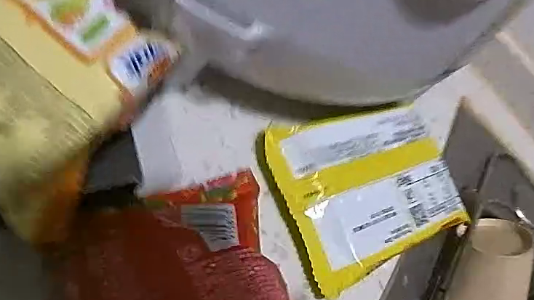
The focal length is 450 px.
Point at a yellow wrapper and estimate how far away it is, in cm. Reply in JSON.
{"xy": [364, 184], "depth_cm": 19.1}
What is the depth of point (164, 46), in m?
0.143
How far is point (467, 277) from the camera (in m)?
0.216
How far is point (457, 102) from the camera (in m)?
0.271
